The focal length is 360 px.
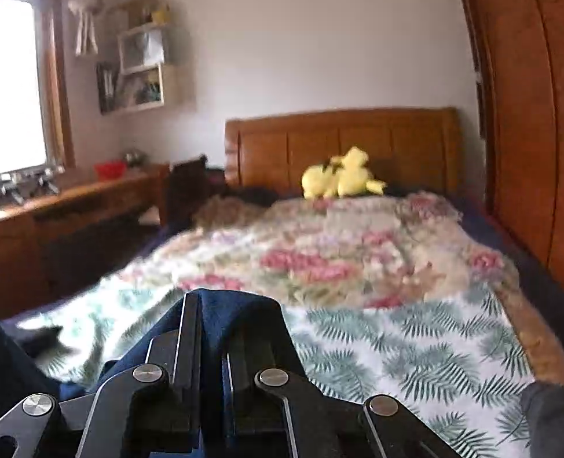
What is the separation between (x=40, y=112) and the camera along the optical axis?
1.763 metres

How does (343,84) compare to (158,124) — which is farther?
(158,124)

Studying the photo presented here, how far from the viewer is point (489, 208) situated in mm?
1572

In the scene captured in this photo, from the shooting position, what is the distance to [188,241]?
152.2cm

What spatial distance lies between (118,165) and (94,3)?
1.127 meters

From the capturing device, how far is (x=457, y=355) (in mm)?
616

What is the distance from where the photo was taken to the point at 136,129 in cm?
240.3

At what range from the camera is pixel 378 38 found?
1.870 m

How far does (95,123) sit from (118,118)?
0.243m

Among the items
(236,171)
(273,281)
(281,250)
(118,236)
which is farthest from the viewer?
(236,171)

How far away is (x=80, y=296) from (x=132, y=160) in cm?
161.0

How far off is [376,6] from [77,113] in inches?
80.07

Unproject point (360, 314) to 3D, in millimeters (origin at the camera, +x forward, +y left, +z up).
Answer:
(854, -200, -210)

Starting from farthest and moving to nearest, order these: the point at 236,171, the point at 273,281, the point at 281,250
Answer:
the point at 236,171, the point at 281,250, the point at 273,281

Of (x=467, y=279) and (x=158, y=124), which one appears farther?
(x=158, y=124)

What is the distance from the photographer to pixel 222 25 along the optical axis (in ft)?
6.713

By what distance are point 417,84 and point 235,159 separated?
1233mm

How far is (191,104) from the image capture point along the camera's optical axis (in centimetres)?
226.0

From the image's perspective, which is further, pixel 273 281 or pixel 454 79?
pixel 454 79

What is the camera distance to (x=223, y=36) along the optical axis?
6.796 feet

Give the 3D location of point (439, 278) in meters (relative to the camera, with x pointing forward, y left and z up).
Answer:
(0.935, -0.451, -0.140)

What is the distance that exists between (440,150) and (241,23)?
1.456 meters

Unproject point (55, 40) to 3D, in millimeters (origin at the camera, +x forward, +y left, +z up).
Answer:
(1674, 1368, 1199)
